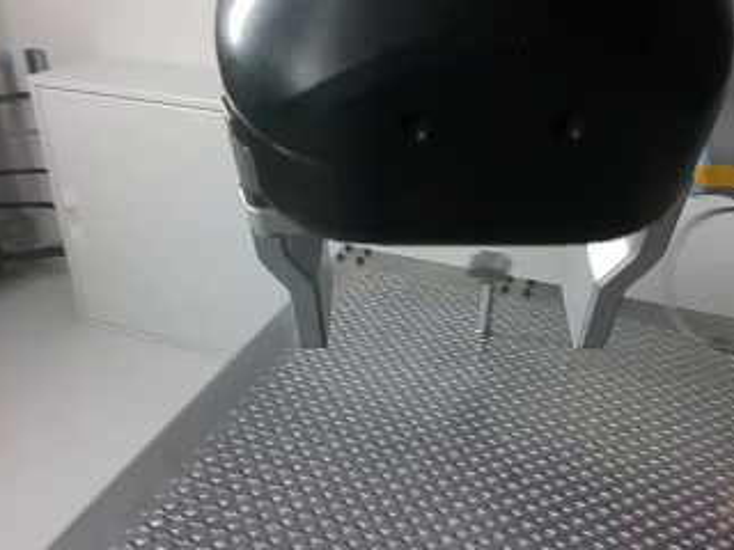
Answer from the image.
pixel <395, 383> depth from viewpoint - 0.75 metres
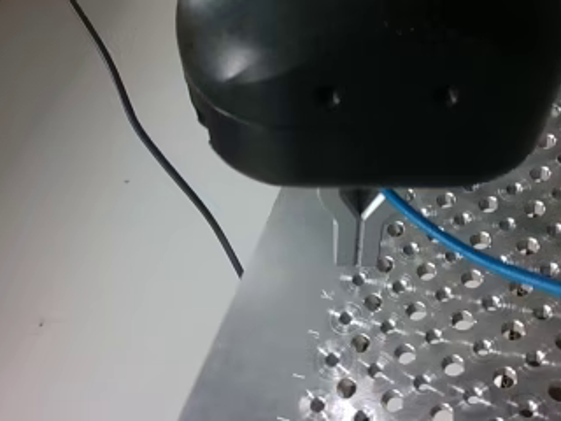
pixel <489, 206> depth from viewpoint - 0.25 metres
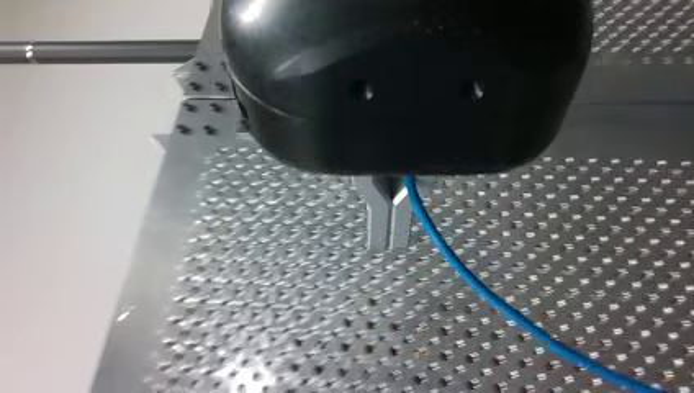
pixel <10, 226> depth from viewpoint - 0.54 metres
